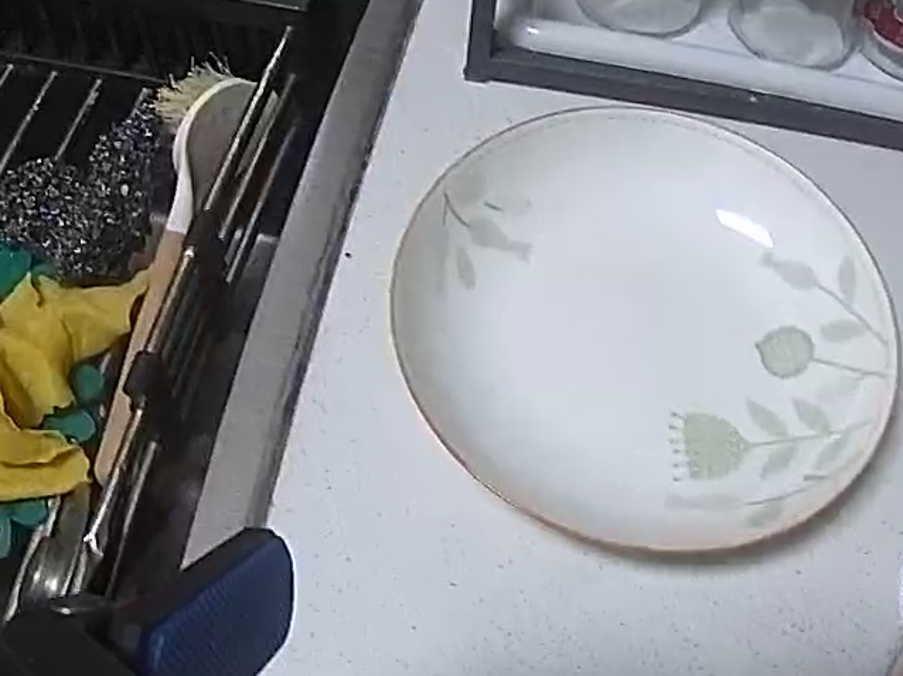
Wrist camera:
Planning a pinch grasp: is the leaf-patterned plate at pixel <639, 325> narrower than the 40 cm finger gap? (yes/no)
Yes.

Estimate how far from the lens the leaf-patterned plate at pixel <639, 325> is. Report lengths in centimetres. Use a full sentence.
The range from the camera to the leaf-patterned plate at pixel <639, 325> is 40.8 cm.

